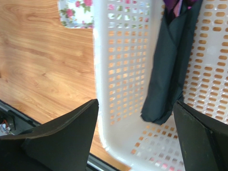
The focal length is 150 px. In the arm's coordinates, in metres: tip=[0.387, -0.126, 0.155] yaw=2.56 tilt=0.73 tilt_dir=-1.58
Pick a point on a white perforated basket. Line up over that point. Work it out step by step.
White perforated basket: pixel (103, 89)
Where the gripper would land: (163, 80)
Offset right in the image: about -0.071 m
Offset up in the image: about -0.007 m
Image right, in the arm's axes = (cos(yaw), sin(yaw)) = (cos(2.56), sin(2.56)) = (-0.836, 0.549)
Image up, in the arm's axes = (-sin(yaw), cos(yaw)) = (-0.549, -0.836)
Move = offset right * image right + offset up * image up = -0.071 * (-0.836, 0.549) + (-0.007) * (-0.549, -0.836) = (0.063, -0.033) m
New position = tip + move = (0.387, -0.126) + (0.063, -0.033) = (0.450, -0.159) m
Distance to move = sqrt(0.063^2 + (-0.033)^2) = 0.071 m
Lined up already (within 0.02 m)? 0.071 >= 0.02, so no
